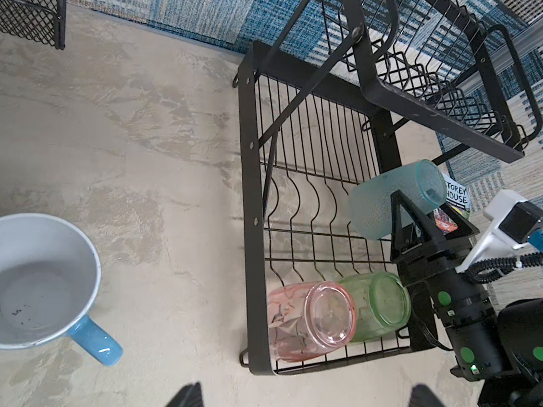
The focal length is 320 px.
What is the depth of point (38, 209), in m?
0.312
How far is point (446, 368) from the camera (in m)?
0.563
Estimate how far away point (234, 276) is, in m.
0.399
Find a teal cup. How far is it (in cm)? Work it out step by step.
Position in the image: (381, 199)
Edge pixels: (351, 221), (443, 175)
Span in pixels = sqrt((443 - 351)^2 + (221 - 175)^2) = 103 px
True span: about 13.6 cm
Depth = focal length * true span / span in pixels = 320 * 13.6 / 103 = 42.3 cm
